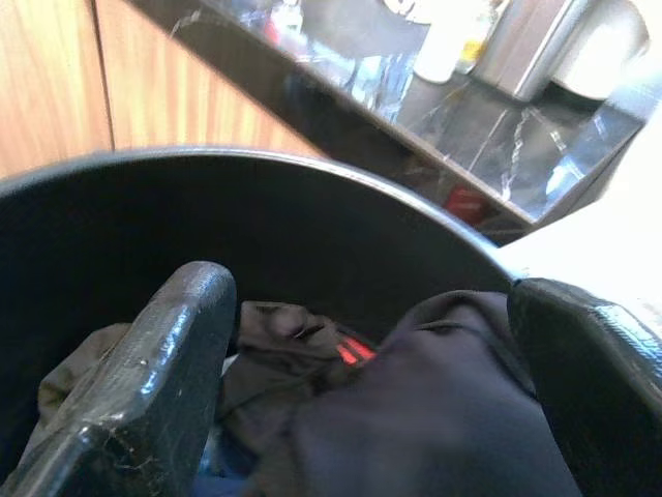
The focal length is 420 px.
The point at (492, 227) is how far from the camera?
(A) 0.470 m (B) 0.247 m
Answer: (A)
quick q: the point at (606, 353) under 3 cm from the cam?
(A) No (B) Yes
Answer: (A)
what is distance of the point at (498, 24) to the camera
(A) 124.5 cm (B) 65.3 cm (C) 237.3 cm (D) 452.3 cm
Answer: (B)
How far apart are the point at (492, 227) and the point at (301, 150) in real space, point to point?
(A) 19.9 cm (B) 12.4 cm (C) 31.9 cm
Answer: (C)
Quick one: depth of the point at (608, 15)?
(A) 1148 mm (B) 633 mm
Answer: (B)
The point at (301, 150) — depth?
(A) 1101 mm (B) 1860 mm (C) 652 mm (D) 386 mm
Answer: (C)
